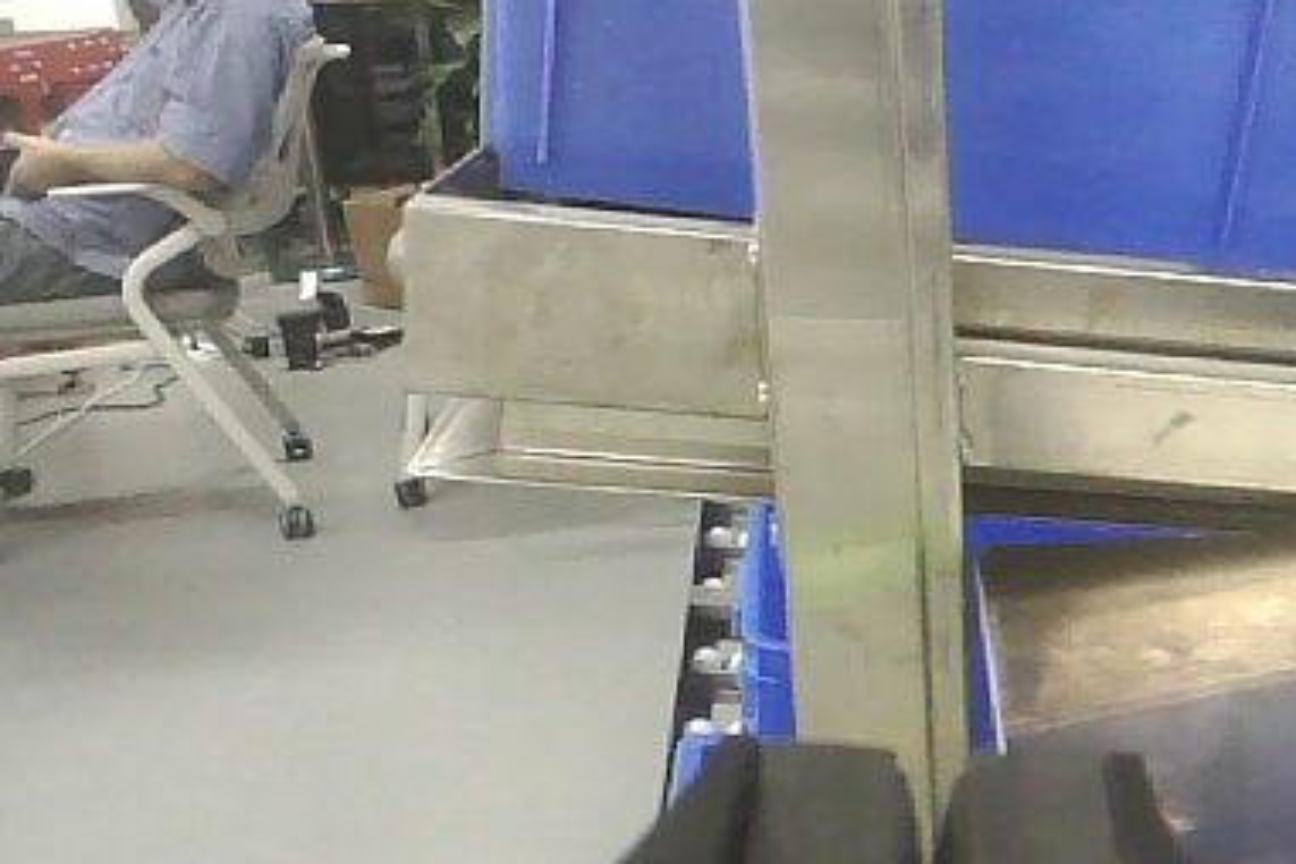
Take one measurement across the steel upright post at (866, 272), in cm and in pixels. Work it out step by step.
True span ≈ 6.4 cm
Edges: (758, 279), (952, 267)
Span in pixels = sqrt((952 - 758)^2 + (279 - 267)^2) = 194 px
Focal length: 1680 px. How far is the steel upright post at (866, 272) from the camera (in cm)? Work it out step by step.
Depth = focal length * true span / span in pixels = 1680 * 6.4 / 194 = 55.4 cm
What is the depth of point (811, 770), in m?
0.109
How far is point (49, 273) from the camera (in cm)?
269.3
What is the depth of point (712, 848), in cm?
9.8
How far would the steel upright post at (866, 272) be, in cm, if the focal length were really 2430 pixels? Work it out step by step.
Depth = focal length * true span / span in pixels = 2430 * 6.4 / 194 = 80.2 cm
